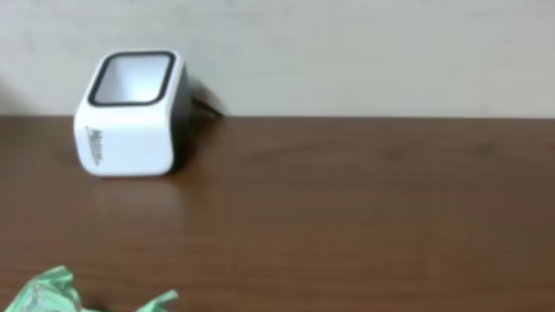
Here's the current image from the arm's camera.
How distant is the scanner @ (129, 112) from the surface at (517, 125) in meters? About 0.390 m
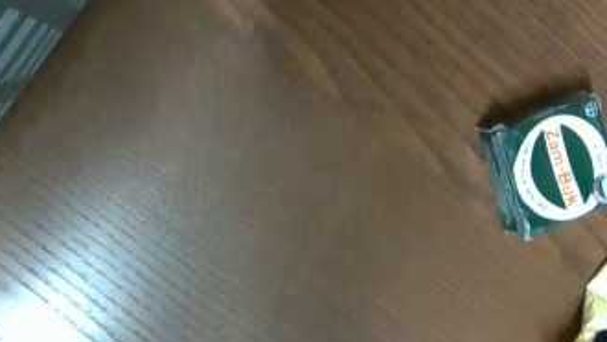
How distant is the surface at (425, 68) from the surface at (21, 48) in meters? About 0.205 m
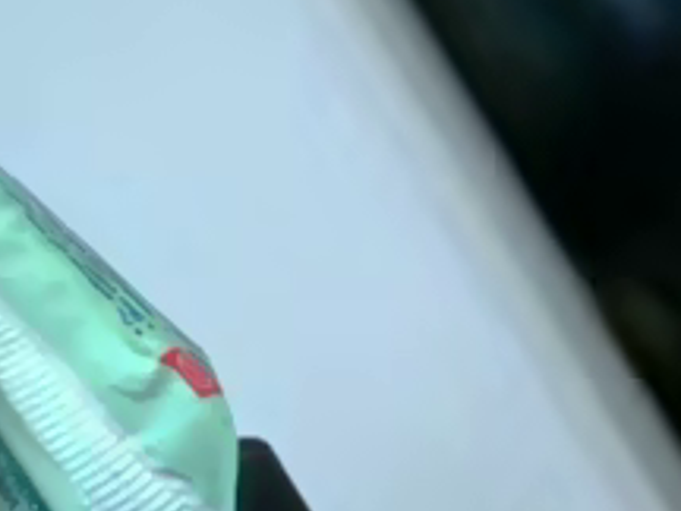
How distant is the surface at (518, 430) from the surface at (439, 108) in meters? About 0.190 m
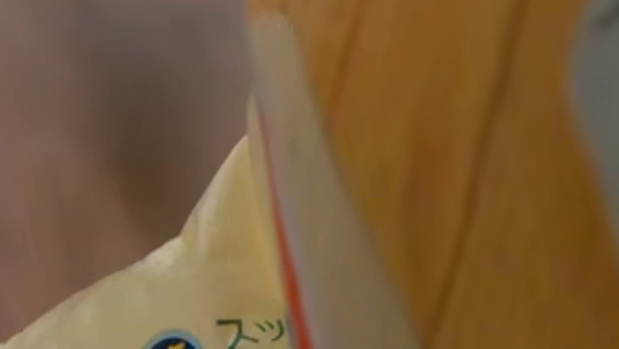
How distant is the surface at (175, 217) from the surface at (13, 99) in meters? About 0.106 m
